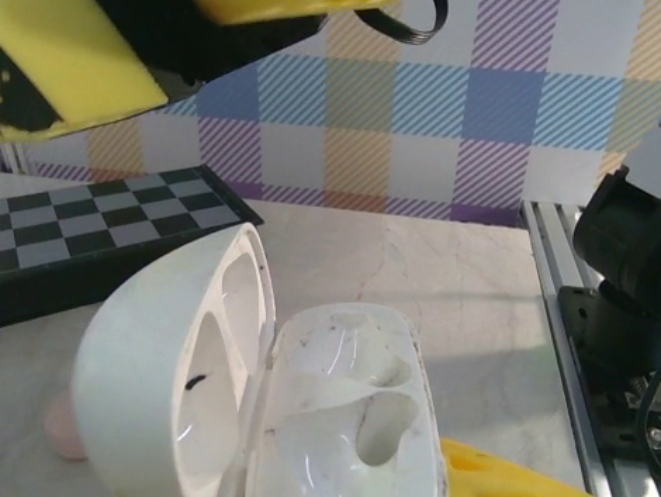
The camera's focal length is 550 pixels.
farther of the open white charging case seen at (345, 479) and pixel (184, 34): Pixel (184, 34).
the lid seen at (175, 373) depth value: 5 cm.
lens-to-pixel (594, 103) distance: 65 cm.
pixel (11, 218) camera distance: 55 cm.
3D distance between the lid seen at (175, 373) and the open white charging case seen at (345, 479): 2 cm.
